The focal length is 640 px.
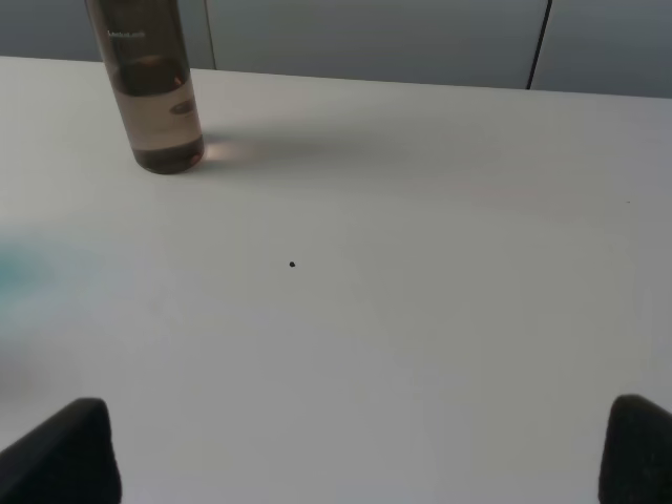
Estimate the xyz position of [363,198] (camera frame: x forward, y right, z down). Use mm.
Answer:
(550, 22, -47)

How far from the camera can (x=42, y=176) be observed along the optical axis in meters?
0.56

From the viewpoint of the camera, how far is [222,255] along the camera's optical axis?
0.50 meters

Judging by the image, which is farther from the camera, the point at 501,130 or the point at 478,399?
the point at 501,130

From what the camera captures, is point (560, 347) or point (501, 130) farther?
point (501, 130)

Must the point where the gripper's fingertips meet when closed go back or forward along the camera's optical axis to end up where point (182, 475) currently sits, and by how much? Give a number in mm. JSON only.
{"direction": "forward", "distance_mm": 252}

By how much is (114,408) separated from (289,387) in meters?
0.11

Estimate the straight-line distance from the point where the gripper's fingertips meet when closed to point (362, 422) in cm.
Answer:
29.0

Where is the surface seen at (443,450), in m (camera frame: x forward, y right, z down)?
(0.388, 0.063, 0.119)

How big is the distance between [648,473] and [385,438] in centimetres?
30.2

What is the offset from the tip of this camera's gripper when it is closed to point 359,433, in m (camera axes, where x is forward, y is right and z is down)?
(0.275, 0.011, 0.081)

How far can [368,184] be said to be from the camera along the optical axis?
565 mm

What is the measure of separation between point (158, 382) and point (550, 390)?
0.838 ft

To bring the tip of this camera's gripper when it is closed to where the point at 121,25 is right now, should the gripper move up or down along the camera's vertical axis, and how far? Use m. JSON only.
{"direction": "up", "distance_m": 0.195}

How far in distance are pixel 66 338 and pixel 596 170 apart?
46.6 cm

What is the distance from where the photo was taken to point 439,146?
60.7 centimetres

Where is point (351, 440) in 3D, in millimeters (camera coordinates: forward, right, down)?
(391, 8, 114)

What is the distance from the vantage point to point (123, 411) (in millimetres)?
401

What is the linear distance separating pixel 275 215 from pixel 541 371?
0.24 metres

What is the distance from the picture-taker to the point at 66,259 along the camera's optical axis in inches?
19.33

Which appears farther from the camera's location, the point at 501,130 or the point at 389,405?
the point at 501,130

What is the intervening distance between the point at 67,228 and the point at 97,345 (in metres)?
0.13

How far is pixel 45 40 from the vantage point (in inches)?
32.99

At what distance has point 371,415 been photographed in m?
0.40

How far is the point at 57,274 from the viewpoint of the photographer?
18.91 inches
